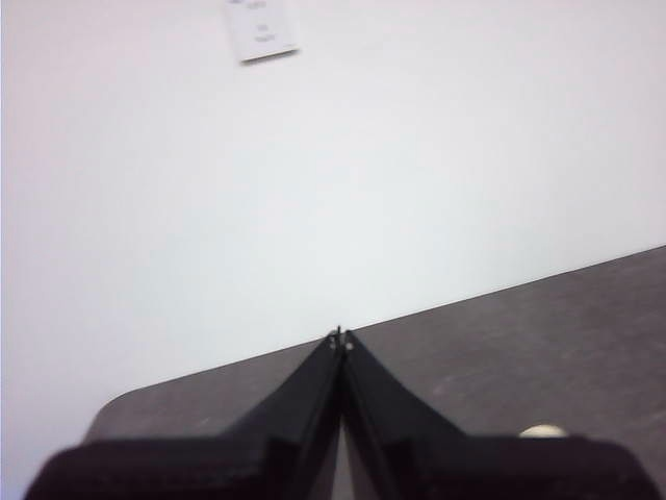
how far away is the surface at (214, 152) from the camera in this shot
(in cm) About 71.7 cm.
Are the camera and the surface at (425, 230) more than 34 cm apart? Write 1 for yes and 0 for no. 1
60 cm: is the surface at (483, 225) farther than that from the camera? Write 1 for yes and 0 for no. 1
